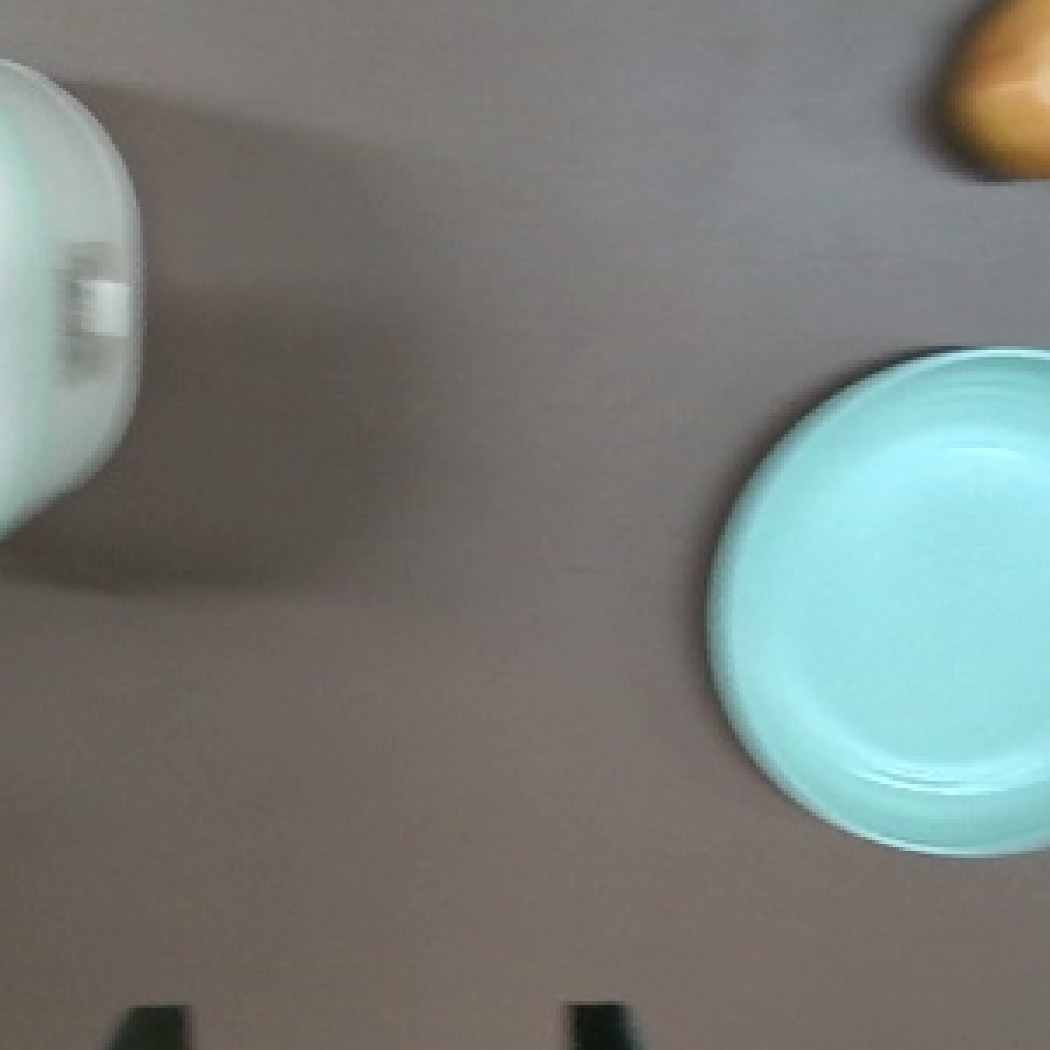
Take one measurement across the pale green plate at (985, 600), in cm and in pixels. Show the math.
True span ≈ 19.8 cm
Edges: (987, 351), (987, 855)
Span in the image = 855 − 351 = 504 px
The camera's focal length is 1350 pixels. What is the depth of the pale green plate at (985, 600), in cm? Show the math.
Distance from the camera = focal length × true span ÷ span in the image = 1350 × 19.8 ÷ 504 = 53.0 cm
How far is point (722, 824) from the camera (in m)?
0.553
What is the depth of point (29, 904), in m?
0.571
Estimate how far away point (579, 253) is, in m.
0.499
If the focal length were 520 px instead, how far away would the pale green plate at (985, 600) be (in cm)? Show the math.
Distance from the camera = focal length × true span ÷ span in the image = 520 × 19.8 ÷ 504 = 20.4 cm
